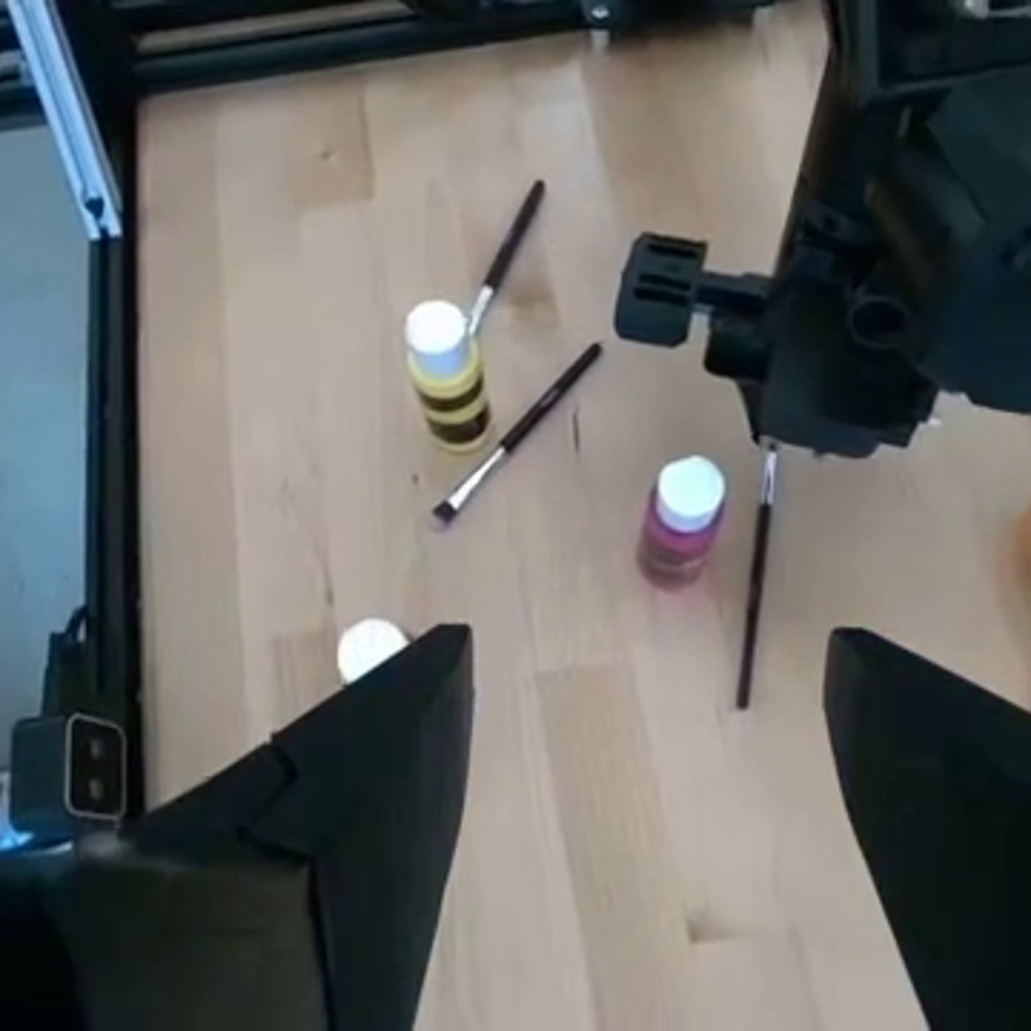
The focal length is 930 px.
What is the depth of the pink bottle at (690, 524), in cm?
39.0
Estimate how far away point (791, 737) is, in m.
0.440
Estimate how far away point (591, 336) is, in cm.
52.1
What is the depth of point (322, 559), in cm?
47.7
